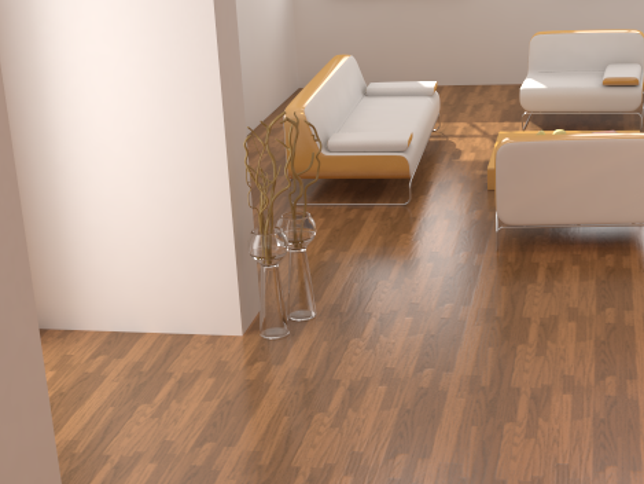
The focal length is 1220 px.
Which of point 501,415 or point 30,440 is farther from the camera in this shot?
point 501,415

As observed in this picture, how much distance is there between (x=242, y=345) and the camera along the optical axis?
5950 millimetres

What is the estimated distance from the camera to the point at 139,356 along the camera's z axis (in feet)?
19.3

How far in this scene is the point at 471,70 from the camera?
11.4m

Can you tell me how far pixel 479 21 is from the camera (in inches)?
442

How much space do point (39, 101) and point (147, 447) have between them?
189cm

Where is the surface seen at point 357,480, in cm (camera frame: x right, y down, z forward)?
(14, 91, 466)

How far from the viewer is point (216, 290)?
6.02 meters

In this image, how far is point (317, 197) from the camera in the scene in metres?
8.28

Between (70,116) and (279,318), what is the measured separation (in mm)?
1415

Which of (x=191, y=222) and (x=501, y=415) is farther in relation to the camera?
(x=191, y=222)

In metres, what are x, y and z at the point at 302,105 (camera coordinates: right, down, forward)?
(-0.13, -0.90, 8.00)

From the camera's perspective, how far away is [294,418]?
5.18 meters

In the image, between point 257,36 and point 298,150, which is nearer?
point 298,150

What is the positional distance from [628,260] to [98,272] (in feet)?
9.48

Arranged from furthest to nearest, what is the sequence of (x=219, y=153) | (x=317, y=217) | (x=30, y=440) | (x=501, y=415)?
(x=317, y=217) → (x=219, y=153) → (x=501, y=415) → (x=30, y=440)

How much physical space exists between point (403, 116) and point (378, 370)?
3.55 meters

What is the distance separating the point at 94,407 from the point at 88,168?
1.24 metres

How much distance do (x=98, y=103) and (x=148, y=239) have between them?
712mm

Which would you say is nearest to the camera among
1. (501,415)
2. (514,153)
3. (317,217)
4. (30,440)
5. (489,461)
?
(30,440)

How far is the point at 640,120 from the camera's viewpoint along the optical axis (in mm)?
9329

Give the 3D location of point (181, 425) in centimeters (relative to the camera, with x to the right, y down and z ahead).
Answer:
(-60, 78, 518)

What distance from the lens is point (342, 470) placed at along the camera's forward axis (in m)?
4.74
